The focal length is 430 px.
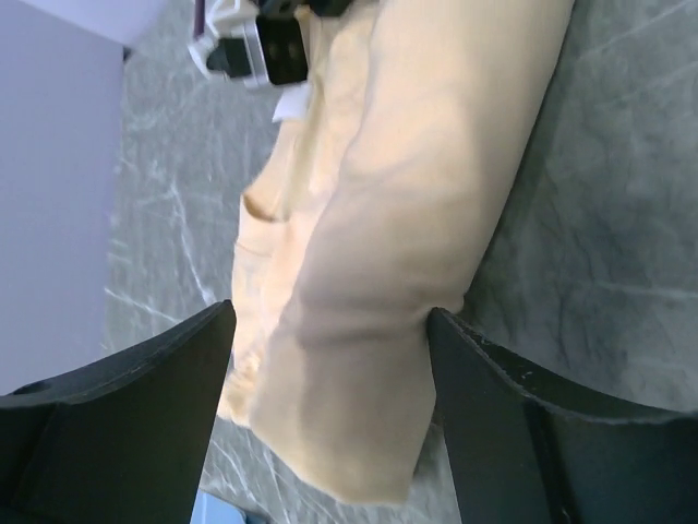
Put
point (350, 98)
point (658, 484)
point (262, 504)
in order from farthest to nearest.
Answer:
point (262, 504), point (350, 98), point (658, 484)

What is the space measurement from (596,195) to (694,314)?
0.162 feet

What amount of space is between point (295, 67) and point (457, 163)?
0.154 meters

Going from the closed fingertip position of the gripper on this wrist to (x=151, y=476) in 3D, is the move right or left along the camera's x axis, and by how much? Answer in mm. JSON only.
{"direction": "left", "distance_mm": 36}

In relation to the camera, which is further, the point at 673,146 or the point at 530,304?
the point at 530,304

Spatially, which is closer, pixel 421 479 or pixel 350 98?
pixel 421 479

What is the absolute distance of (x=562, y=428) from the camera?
0.186 feet

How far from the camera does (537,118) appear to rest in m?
0.172

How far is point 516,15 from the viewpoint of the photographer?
146 mm

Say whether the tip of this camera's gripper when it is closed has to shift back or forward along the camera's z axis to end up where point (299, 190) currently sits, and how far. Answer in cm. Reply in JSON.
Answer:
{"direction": "forward", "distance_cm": 11.1}

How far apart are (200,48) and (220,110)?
0.407 ft

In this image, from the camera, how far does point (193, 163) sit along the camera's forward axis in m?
0.398

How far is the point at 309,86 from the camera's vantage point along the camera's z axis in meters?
0.264

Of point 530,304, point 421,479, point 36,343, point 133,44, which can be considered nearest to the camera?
point 530,304

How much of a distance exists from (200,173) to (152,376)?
329 mm

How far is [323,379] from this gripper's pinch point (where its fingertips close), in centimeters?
2.4

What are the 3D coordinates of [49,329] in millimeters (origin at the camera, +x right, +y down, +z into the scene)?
(-348, 75, 494)

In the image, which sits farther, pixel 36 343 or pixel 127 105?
pixel 127 105

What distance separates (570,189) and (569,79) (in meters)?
0.044

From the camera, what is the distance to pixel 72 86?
0.560m

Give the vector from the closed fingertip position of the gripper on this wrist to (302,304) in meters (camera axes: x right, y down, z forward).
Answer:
(-0.011, -0.003, 0.011)

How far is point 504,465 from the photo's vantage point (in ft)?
0.253

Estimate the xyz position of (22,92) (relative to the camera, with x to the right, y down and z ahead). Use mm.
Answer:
(-398, -211, 517)

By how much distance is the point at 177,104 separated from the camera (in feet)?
1.462

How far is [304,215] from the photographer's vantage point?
0.251 meters

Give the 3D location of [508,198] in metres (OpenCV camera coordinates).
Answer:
(0.067, -0.028, 0.177)

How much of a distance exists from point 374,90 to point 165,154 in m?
0.356
